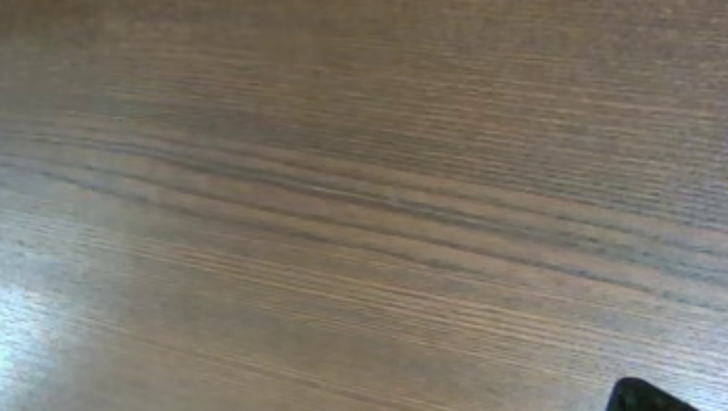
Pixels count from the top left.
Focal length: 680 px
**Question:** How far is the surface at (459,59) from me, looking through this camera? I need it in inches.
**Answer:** 10.2in

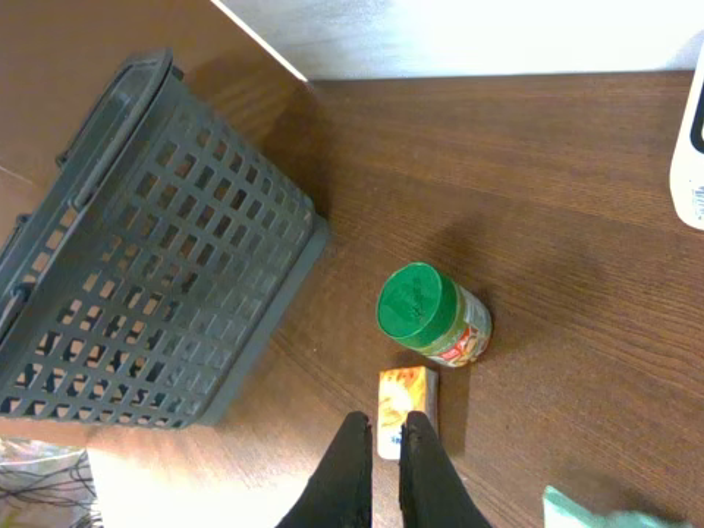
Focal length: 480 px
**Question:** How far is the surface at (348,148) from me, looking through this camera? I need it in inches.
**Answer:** 28.0in

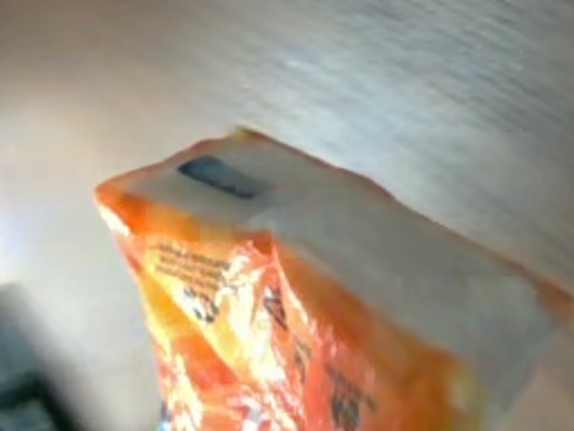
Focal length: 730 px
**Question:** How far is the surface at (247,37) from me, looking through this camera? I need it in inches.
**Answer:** 6.9in

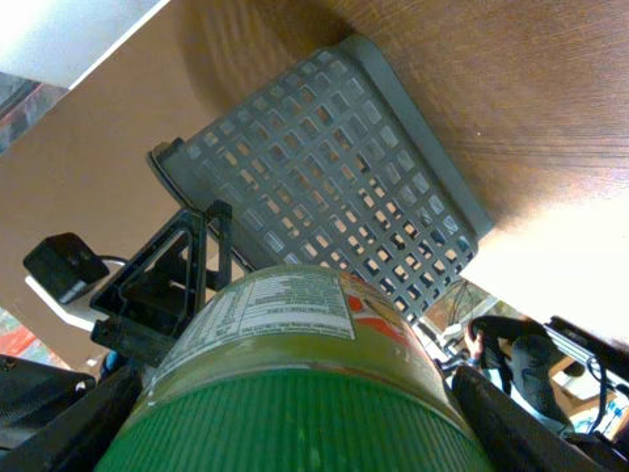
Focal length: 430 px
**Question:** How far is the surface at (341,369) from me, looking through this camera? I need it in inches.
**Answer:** 2.8in

